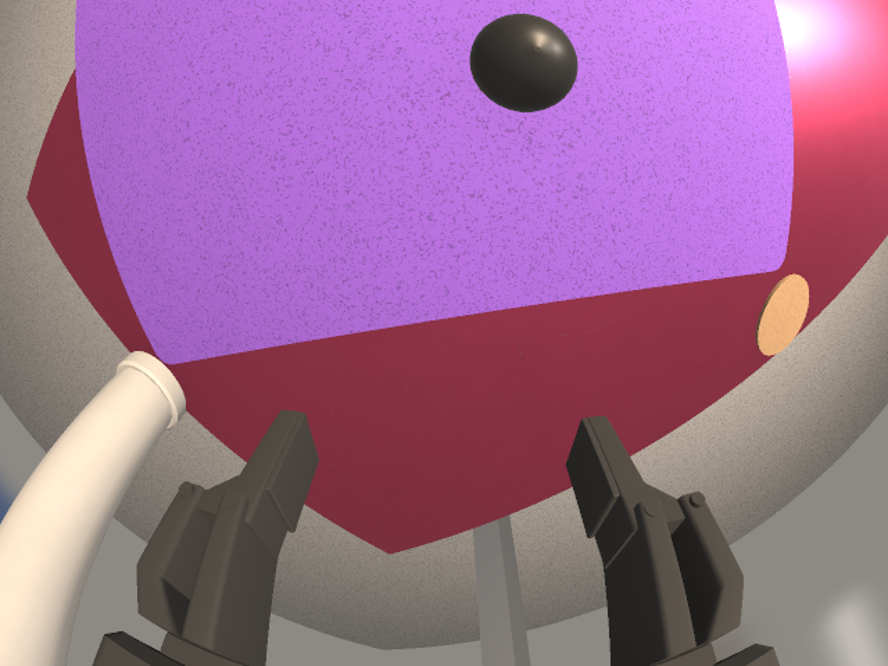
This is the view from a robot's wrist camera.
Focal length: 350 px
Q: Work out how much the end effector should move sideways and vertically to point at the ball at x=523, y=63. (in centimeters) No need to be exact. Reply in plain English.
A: Approximately 4 cm right and 13 cm up.
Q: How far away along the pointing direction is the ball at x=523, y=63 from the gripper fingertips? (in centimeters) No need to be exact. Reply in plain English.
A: The ball at x=523, y=63: 9 cm.
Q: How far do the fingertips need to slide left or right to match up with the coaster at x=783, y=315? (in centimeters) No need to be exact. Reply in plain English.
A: It comes to 35 cm right.
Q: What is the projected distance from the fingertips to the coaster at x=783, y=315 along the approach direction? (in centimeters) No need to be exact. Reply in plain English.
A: 15 cm from the fingertips.
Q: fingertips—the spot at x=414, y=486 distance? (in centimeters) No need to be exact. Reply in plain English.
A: It measures 27 cm.
